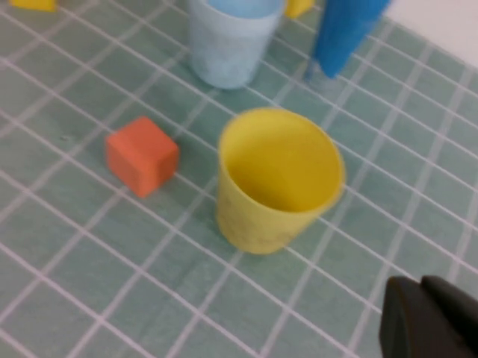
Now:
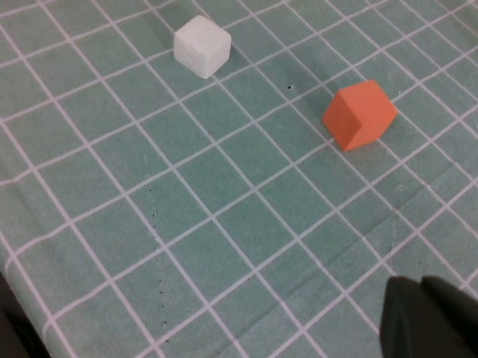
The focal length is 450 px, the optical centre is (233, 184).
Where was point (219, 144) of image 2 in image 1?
out of view
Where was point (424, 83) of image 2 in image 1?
[214, 97]
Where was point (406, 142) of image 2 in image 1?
[206, 168]
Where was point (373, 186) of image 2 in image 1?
[178, 230]
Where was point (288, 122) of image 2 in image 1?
[70, 181]
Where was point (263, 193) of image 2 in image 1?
[50, 278]
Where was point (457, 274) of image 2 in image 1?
[277, 297]
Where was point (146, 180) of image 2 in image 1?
out of view
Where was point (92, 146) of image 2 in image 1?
out of view
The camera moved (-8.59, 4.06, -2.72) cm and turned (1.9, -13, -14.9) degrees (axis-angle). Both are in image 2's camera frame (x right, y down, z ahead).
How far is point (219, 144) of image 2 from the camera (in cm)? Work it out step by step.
Same point in image 1: out of view, so can't triangulate
Depth ~ 35.7 cm
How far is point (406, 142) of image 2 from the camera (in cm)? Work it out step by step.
Same point in image 1: (206, 168)
Lens distortion: small
With the camera's turn undone = (206, 168) rotated by (-1.9, 13, 14.9) degrees = (311, 190)
Shift in x = 311 - 406 = -95 px
Pixels from centre = 311 - 233 = 78 px
Depth = (focal length * move right - pixels from centre * move ahead) / shift = (450 * (-8.59) - 78 * (-2.72)) / (-95) = (-3865.5 - (-212.16)) / (-95) = -3653.34 / (-95) = 38.5 cm
